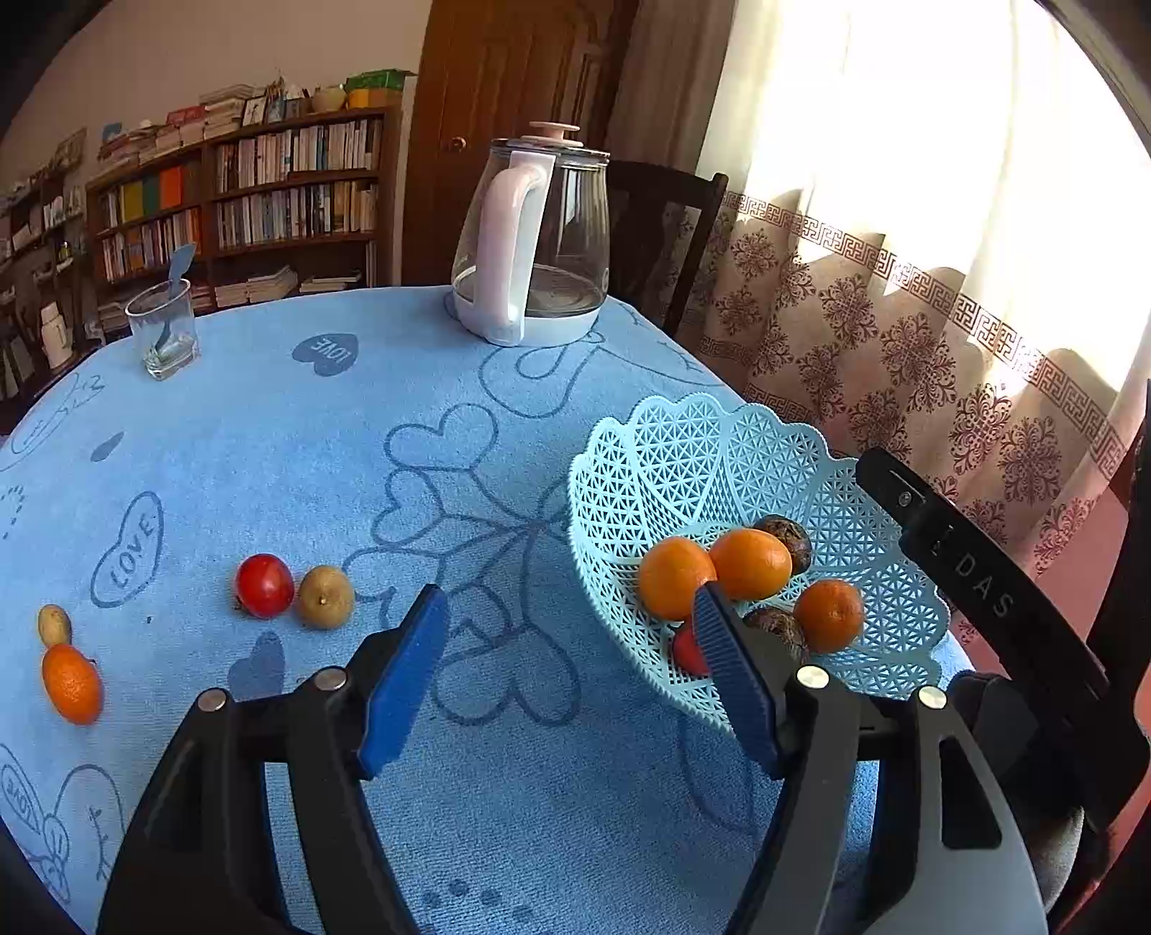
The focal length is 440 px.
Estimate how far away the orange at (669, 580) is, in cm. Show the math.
Actual span ≈ 3.8 cm
Endpoints: (648, 610), (696, 543)
Span in the image = sqrt((696 - 648)^2 + (610 - 543)^2) = 82 px
Distance from the camera = focal length * actual span / span in the image = 440 * 3.8 / 82 = 20.4 cm
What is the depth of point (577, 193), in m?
0.33
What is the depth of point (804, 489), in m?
0.26
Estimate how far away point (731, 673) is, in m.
0.09
